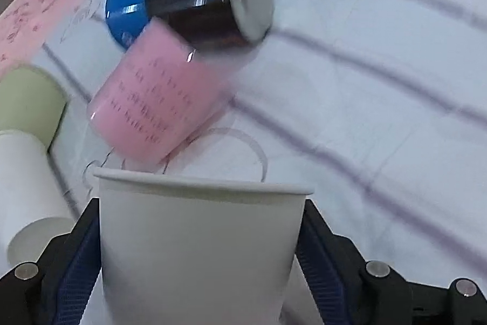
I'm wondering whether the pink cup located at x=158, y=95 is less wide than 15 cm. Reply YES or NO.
YES
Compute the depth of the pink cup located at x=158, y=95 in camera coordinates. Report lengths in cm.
17.0
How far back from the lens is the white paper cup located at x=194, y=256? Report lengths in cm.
8.3
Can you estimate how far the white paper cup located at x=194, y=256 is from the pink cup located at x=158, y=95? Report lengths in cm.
10.1
